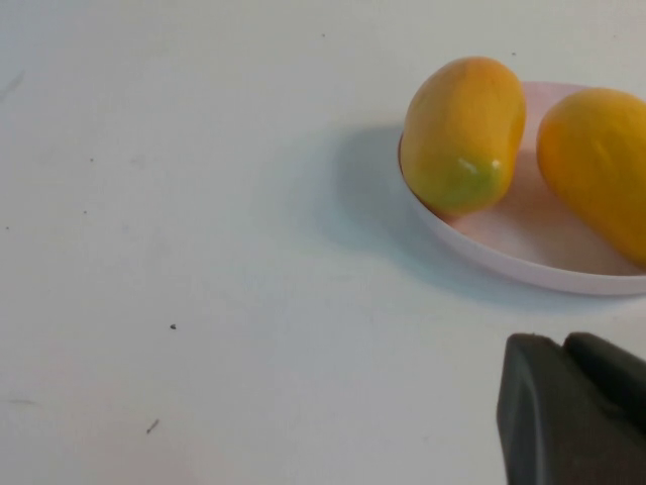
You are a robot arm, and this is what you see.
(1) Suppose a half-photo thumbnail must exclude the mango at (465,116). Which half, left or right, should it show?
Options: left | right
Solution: left
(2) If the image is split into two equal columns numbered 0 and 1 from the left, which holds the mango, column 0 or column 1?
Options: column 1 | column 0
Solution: column 1
